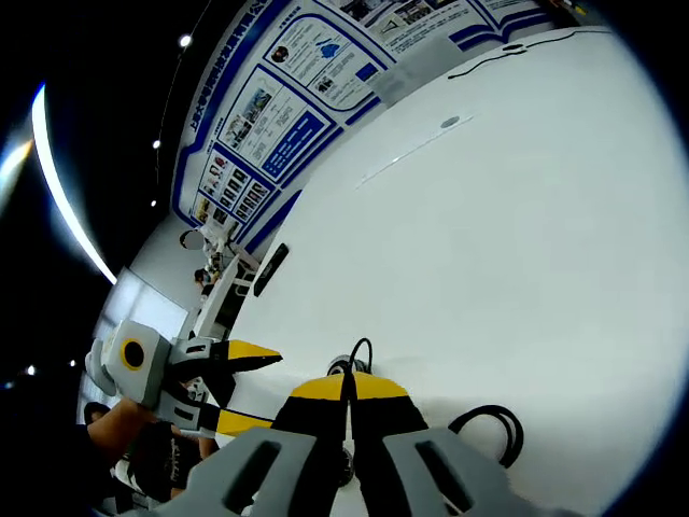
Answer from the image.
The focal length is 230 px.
Query: depth check: pixel 312,178 vs pixel 343,122, which is farther
Result: Out of pixel 312,178 and pixel 343,122, the one further from the camera is pixel 343,122.
Query: Pixel 305,348 is how far from the camera in m?
Result: From the lens, pixel 305,348 is about 0.27m away.
Query: how far between pixel 245,107 and pixel 343,122
Measure in m.
Result: Pixel 245,107 and pixel 343,122 sit about 1.08m from each other.
Query: For this image, determine the depth of pixel 253,245. Measure in m.
Result: From the viewpoint of this photo, pixel 253,245 is 3.64m away.
Query: Say which is nearer to the lens: pixel 245,107 or pixel 229,175.
Result: Comparing pixel 245,107 and pixel 229,175, the smaller distance from the camera belongs to pixel 245,107.
Query: Pixel 393,270 is how far from the camera in m?
Result: Pixel 393,270 sits 0.23m from the camera.
Query: Pixel 393,270 to pixel 312,178, how far in m?
Result: The distance from pixel 393,270 to pixel 312,178 is 0.90m.
Query: In three-dimensional space, how far apart are pixel 305,348 and pixel 253,245 in m?
Result: The 3D distance between pixel 305,348 and pixel 253,245 comes to 3.75m.
